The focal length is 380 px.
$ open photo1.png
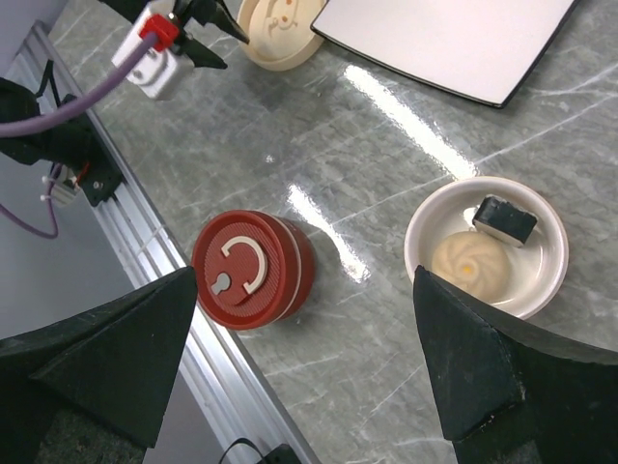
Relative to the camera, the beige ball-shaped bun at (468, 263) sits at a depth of 290 mm.
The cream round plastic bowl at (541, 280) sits 281 mm from the camera.
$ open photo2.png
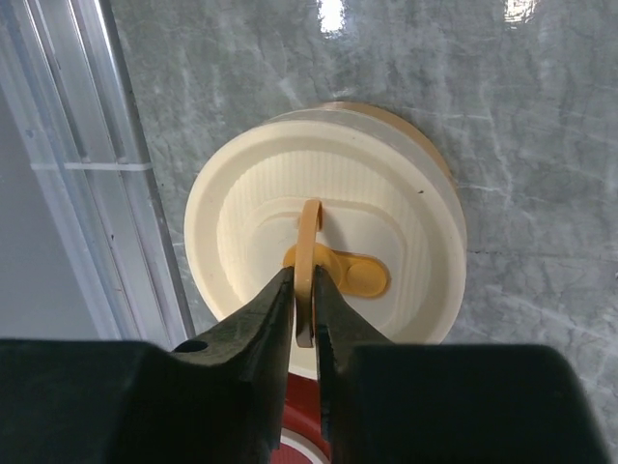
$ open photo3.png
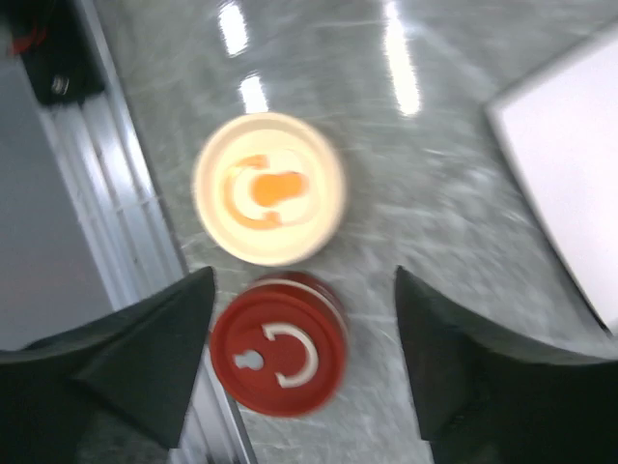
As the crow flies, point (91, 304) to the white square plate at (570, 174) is 470 mm.
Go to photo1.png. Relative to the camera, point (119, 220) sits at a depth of 539 mm.
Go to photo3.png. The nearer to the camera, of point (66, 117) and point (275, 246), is point (275, 246).
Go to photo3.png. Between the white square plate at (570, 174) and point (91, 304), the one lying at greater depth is point (91, 304).
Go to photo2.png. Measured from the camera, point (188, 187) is 230 mm away.
